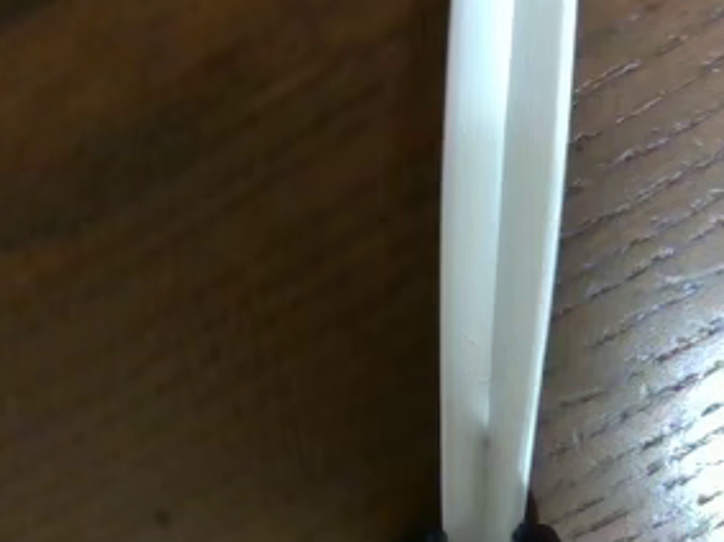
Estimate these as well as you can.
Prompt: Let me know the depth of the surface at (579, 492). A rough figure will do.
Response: About 9cm

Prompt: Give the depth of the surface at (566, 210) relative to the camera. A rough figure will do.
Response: About 8cm

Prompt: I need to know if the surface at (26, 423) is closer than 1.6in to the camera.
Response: No

